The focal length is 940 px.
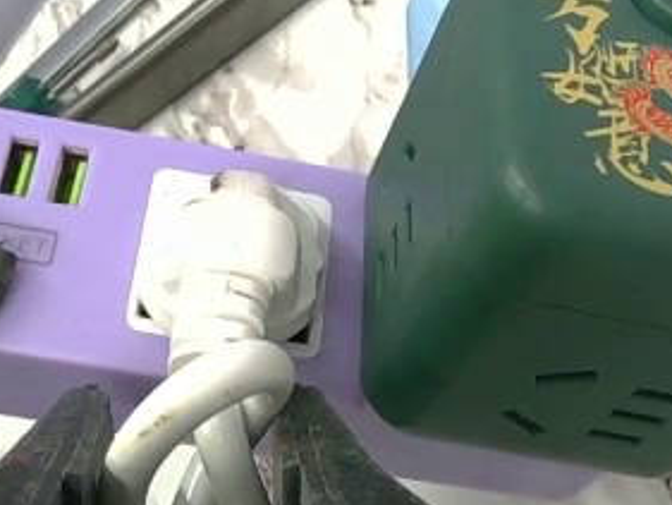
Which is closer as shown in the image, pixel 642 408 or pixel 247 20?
pixel 642 408

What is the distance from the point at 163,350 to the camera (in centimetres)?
15.3

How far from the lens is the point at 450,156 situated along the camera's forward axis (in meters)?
0.129

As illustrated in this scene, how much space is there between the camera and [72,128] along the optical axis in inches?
6.80

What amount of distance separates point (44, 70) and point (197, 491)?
0.332 m

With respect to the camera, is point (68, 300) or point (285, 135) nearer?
point (68, 300)

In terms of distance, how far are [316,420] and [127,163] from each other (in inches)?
2.81

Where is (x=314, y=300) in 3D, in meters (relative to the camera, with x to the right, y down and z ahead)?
(-0.004, 0.008, 0.155)

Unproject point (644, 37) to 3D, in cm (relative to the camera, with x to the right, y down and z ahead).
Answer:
(4.0, -2.8, 12.8)

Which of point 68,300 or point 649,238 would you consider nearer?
point 649,238

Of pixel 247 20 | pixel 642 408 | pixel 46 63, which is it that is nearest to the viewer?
pixel 642 408

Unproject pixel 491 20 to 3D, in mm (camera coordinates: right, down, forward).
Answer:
(20, -30, 127)

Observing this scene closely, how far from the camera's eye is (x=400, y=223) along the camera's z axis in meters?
0.147

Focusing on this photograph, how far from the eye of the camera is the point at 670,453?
14.1 centimetres

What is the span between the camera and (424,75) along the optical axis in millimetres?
148

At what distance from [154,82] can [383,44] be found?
94 millimetres

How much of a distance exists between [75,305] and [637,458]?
0.301 ft

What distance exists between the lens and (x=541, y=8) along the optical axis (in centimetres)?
12.7

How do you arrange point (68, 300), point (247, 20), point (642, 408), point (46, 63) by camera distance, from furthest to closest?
point (46, 63) → point (247, 20) → point (68, 300) → point (642, 408)

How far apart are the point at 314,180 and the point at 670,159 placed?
0.074 m

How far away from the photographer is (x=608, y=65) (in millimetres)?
123

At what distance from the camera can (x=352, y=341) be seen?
0.159 metres

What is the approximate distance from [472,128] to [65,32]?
0.337 m
